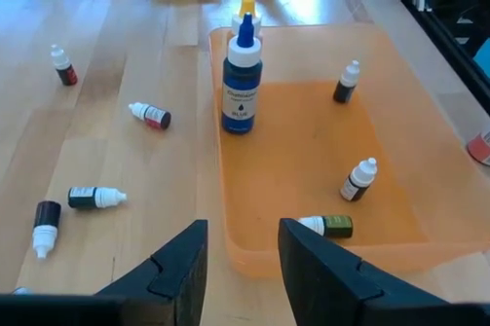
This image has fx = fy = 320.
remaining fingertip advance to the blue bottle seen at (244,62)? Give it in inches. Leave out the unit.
7.2

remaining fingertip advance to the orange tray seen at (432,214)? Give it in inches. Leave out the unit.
5.8

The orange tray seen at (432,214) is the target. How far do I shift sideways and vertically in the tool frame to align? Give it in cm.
right 18.5, then down 6.6

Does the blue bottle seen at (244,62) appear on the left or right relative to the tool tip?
right

